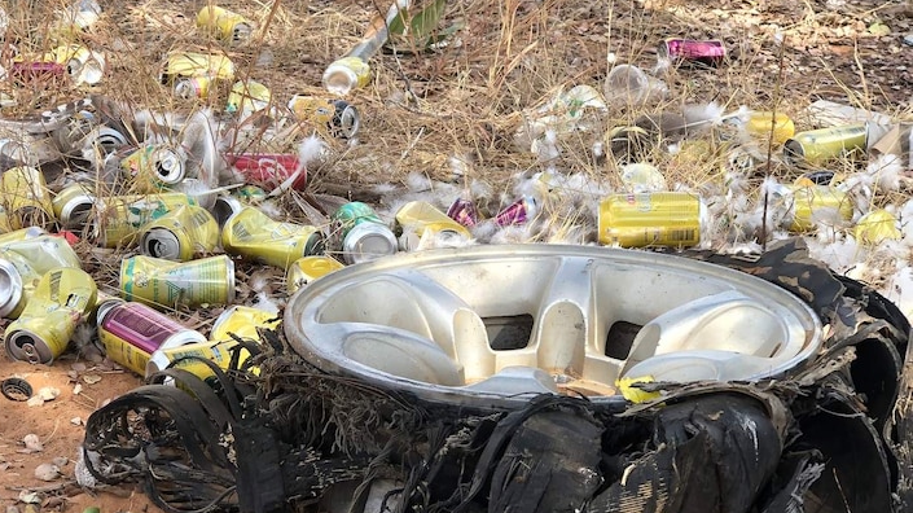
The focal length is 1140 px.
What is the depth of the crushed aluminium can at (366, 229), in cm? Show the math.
Edges: (353, 201), (368, 260)
Actual size ≈ 17.3 cm
Size in pixels = √((368 - 353)² + (260 - 201)²) = 61 px
Distance from the camera = focal length · actual size / size in pixels = 1140 · 17.3 / 61 = 323.3 cm
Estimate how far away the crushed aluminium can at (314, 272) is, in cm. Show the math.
Edges: (286, 290), (341, 262)
Actual size ≈ 16.5 cm
Size in pixels = √((341 - 286)² + (290 - 262)²) = 62 px
Distance from the camera = focal length · actual size / size in pixels = 1140 · 16.5 / 62 = 303.4 cm
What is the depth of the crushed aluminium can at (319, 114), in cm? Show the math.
Edges: (290, 99), (360, 125)
Actual size ≈ 27.7 cm
Size in pixels = √((360 - 290)² + (125 - 99)²) = 75 px
Distance from the camera = focal length · actual size / size in pixels = 1140 · 27.7 / 75 = 421.0 cm
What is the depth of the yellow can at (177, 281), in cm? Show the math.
Edges: (119, 281), (235, 281)
Actual size ≈ 32.6 cm
Size in pixels = 235 - 119 = 116 px
Distance from the camera = focal length · actual size / size in pixels = 1140 · 32.6 / 116 = 320.4 cm
